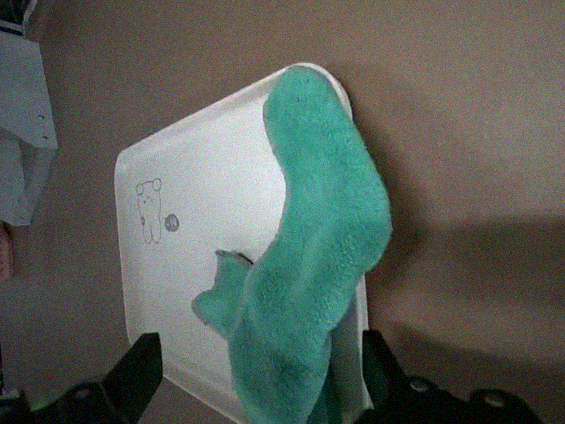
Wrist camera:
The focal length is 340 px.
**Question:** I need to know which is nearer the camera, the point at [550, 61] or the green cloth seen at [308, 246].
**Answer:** the point at [550, 61]

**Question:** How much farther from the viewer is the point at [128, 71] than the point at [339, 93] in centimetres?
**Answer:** 20.5 cm

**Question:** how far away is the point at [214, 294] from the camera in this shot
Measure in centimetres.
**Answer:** 23.7 cm

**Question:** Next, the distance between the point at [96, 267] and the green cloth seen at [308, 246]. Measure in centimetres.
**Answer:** 43.2 cm

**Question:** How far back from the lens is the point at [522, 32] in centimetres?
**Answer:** 12.0 cm

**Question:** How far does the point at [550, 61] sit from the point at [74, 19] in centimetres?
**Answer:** 59.2 cm

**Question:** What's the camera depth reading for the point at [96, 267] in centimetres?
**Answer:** 48.3 cm

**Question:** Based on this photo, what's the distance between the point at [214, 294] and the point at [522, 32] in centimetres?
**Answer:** 21.3 cm

